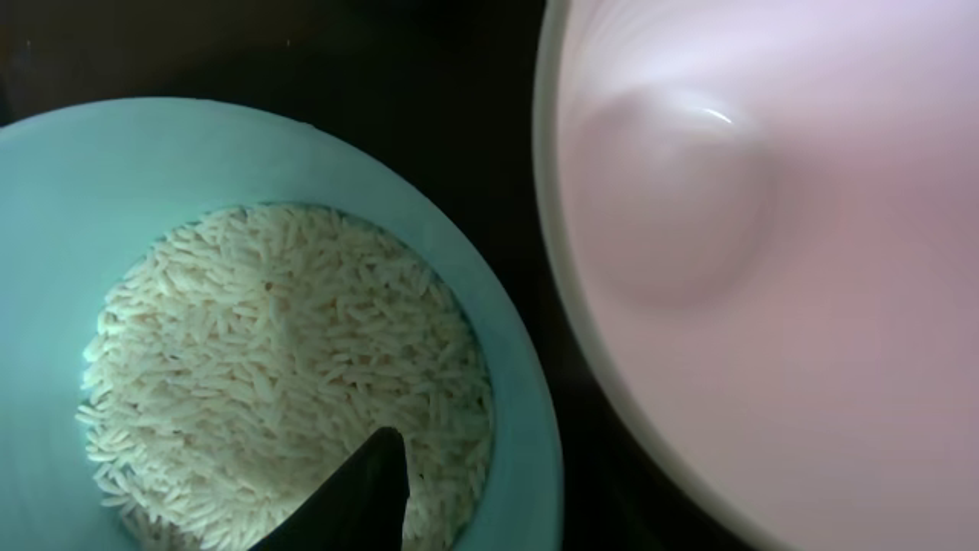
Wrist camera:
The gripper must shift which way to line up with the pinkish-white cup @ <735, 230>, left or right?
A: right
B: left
A
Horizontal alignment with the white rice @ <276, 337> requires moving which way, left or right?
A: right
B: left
B
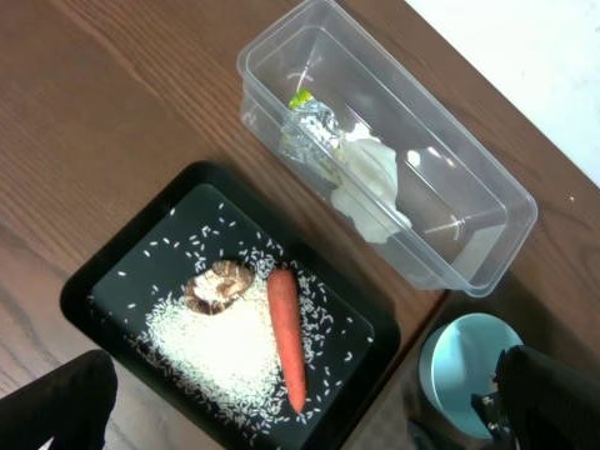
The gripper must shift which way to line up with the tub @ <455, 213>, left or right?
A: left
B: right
B
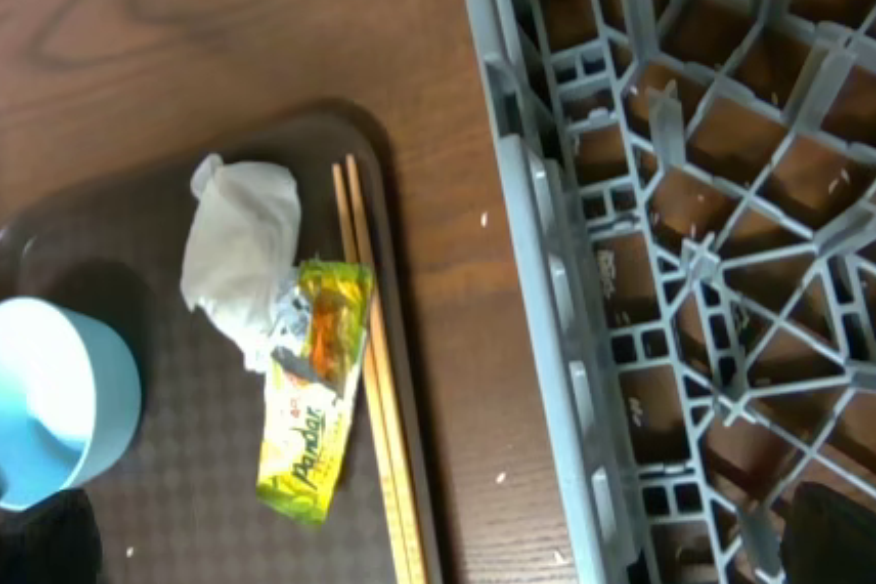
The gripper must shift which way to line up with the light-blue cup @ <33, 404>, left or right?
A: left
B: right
A
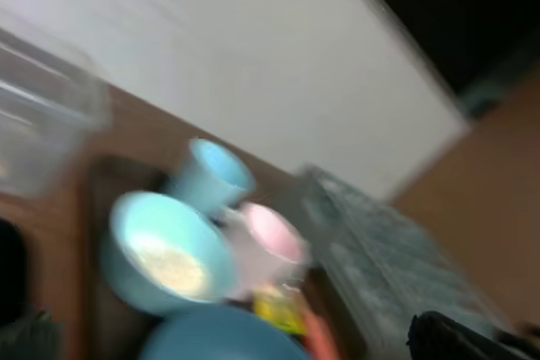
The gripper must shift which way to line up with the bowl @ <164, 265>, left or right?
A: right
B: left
B
